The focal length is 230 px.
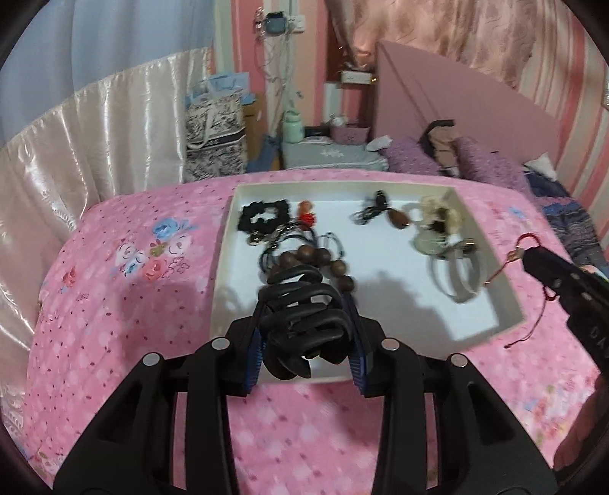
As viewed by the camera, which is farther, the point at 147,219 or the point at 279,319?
the point at 147,219

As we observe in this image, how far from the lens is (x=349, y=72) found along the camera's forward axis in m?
0.898

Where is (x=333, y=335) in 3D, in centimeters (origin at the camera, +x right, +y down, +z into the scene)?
(1.1, 3.4, 8.3)

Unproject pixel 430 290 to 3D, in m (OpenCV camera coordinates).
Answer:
(0.143, 0.053, 0.237)

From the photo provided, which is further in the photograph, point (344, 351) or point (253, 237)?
point (253, 237)

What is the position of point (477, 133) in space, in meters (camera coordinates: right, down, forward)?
(1.043, -0.661, 1.019)

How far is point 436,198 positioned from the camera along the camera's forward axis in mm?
320

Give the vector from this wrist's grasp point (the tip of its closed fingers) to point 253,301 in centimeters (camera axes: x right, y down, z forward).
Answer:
(-5.1, 2.4, 9.8)

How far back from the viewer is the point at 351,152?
1049mm

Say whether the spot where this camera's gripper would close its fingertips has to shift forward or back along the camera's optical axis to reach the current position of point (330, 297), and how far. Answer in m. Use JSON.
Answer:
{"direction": "back", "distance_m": 0.029}

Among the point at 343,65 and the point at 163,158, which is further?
the point at 343,65

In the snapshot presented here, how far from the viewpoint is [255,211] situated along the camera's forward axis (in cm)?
29.4

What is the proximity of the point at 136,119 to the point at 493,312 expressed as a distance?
2.594ft

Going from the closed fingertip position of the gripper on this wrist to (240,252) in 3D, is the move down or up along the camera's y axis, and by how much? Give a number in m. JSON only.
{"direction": "up", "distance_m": 0.024}

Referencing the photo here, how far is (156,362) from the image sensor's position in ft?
0.196

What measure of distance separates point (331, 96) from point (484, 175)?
2.677 feet

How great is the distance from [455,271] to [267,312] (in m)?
0.224

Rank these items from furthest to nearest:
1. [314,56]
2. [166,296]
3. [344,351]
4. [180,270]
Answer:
[314,56], [180,270], [166,296], [344,351]

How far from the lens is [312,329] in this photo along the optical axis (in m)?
0.085

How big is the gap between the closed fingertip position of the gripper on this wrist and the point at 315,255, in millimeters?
115

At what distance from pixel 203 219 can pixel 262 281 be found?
132mm

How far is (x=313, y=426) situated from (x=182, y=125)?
2.354ft

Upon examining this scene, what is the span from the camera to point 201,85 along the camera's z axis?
2.762 ft

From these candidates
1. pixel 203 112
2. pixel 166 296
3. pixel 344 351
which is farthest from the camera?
pixel 203 112

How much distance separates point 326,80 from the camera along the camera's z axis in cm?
95.9

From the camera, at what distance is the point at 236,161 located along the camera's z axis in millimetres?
805
